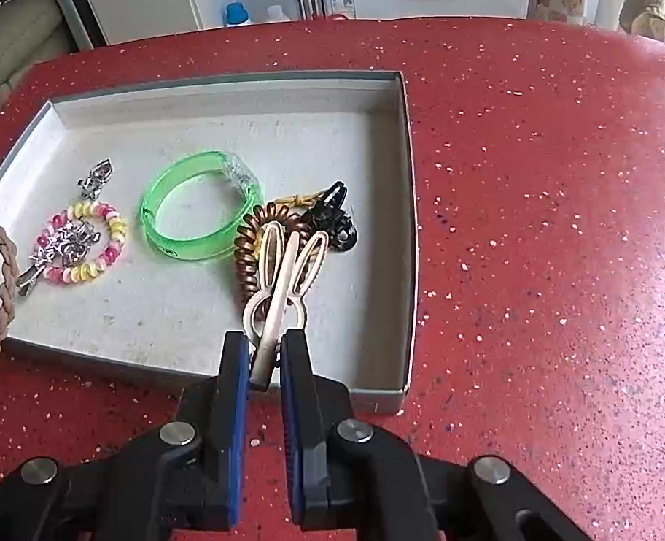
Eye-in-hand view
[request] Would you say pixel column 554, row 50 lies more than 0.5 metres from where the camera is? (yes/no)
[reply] No
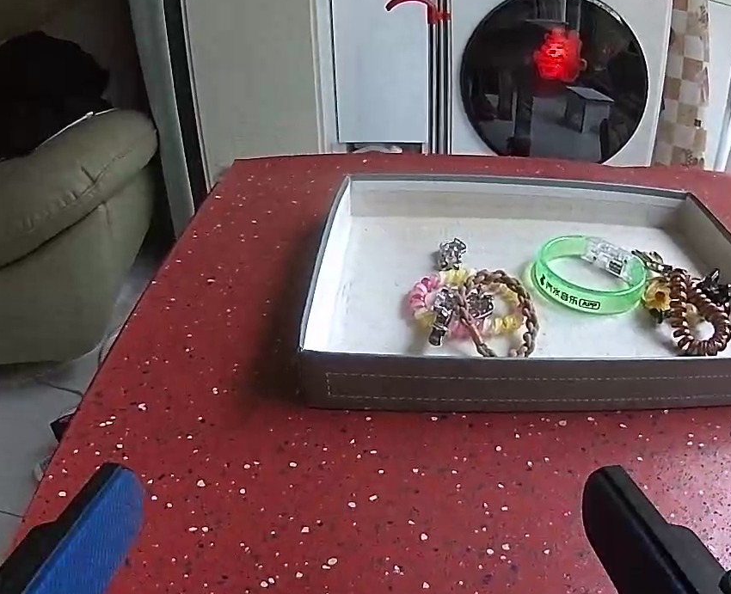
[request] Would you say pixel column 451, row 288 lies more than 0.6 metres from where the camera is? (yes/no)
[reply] No
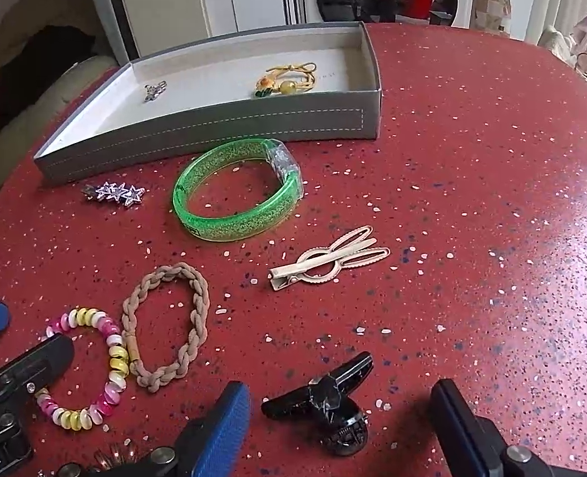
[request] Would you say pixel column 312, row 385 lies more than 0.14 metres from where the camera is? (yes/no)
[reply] No
